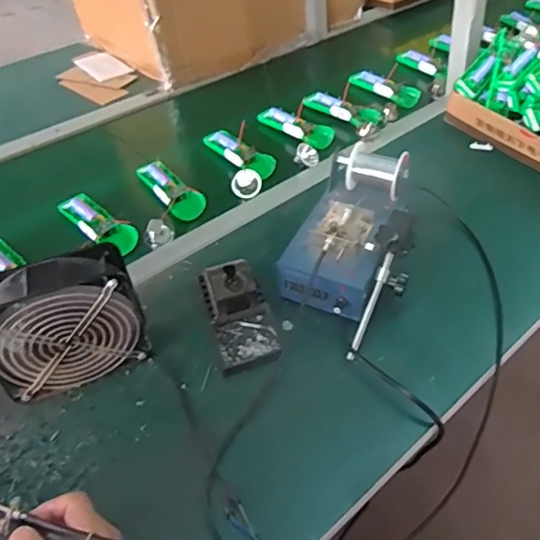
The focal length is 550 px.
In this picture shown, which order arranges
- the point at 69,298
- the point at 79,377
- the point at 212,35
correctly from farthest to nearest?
the point at 212,35
the point at 79,377
the point at 69,298

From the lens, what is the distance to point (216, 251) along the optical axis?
759mm

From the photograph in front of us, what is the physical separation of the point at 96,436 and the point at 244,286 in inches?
8.06

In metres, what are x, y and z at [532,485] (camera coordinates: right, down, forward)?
(0.558, 0.455, 1.152)

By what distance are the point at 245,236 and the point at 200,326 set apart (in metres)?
0.16

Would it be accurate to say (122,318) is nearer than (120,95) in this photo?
Yes

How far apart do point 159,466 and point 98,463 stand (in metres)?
0.06

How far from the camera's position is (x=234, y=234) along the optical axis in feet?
2.56

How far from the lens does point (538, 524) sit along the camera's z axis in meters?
1.11

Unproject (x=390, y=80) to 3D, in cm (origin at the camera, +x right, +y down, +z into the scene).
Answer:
(23.0, -36.3, 100.4)

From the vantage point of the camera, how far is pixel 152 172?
0.86m

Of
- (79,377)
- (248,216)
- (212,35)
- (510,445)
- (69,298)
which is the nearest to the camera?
(69,298)

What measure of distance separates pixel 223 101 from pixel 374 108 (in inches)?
13.10

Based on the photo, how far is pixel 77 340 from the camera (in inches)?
22.43

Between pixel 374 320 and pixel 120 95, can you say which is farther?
pixel 120 95

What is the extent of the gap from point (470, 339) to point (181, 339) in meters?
0.33

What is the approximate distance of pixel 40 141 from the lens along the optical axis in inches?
37.33

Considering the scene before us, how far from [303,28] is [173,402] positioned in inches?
35.92

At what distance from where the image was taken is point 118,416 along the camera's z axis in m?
0.59

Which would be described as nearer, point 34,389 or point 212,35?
point 34,389

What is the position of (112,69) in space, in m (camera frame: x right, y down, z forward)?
(-0.338, -0.437, 1.204)

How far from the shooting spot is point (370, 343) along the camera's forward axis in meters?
0.62

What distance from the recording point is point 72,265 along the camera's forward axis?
0.56 meters
